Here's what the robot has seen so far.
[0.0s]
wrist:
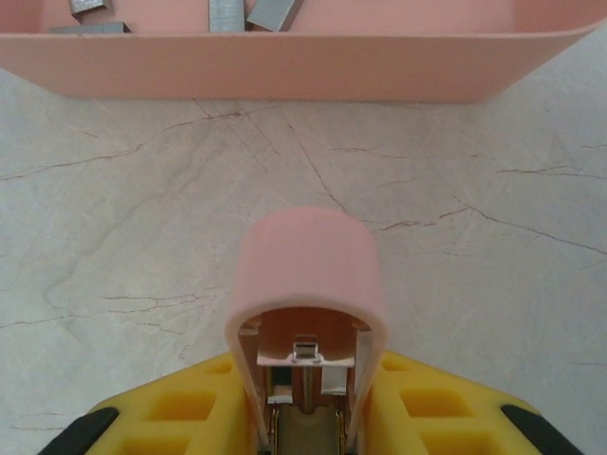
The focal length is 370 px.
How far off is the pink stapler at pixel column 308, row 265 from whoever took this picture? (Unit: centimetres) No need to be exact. About 5 cm from the camera.
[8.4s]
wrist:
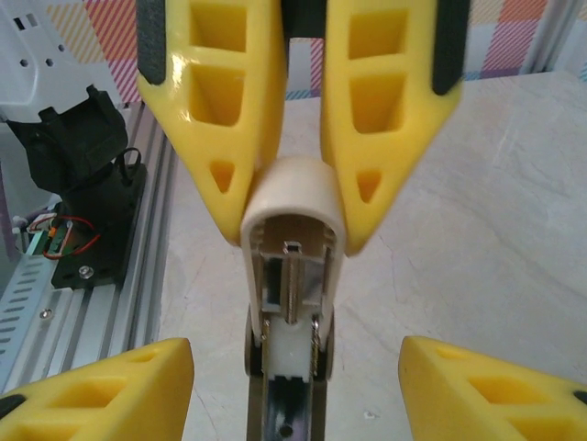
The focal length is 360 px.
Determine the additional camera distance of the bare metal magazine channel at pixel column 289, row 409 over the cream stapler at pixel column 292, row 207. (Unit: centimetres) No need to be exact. The gap is 4 cm.
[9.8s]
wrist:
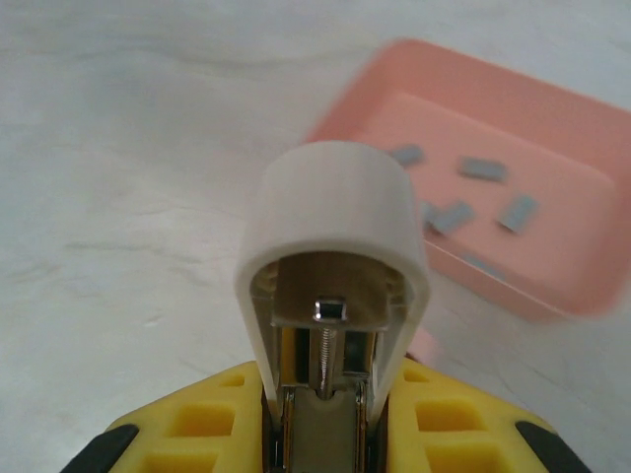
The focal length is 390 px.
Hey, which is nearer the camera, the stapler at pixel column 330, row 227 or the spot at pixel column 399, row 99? The stapler at pixel column 330, row 227 is in front.
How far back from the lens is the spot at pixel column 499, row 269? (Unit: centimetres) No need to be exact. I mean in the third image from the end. Somewhere near 12 cm.
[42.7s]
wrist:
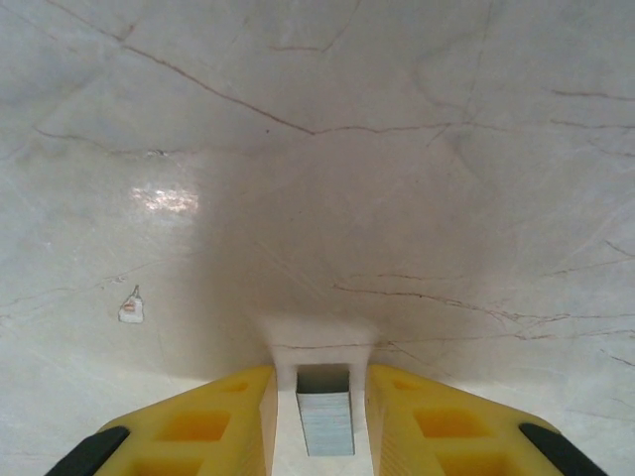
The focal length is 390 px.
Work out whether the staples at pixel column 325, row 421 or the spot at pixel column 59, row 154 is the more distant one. The staples at pixel column 325, row 421 lie farther out.
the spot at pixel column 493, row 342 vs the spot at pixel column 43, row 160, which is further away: I think the spot at pixel column 493, row 342.
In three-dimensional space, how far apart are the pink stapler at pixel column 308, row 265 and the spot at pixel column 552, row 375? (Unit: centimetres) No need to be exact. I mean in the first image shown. Roughly 10 cm in a straight line.
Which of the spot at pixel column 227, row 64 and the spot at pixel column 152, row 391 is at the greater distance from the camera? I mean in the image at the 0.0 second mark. The spot at pixel column 227, row 64 lies farther out.
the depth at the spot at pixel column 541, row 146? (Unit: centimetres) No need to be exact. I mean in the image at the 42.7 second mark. 6 cm.
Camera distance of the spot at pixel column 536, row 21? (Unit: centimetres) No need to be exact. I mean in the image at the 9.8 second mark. The depth is 31 cm.
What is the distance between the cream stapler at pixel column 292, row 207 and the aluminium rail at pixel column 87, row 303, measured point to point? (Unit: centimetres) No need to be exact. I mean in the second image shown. Somewhere around 35 cm.
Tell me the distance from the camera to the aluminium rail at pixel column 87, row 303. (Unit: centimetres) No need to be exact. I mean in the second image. Approximately 34 cm.
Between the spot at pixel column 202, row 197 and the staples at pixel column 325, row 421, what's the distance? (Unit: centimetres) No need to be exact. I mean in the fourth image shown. Straight line: 6 cm.
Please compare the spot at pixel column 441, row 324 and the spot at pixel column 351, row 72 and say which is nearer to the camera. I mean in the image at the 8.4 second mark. The spot at pixel column 351, row 72 is nearer the lens.
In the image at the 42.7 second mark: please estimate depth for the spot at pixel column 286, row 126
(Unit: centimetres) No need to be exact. The spot at pixel column 286, row 126 sits about 6 cm away.
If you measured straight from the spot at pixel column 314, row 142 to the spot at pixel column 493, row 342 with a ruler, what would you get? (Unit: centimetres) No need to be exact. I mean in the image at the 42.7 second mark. 6 cm or so.
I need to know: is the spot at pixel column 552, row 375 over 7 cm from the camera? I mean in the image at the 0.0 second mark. Yes.
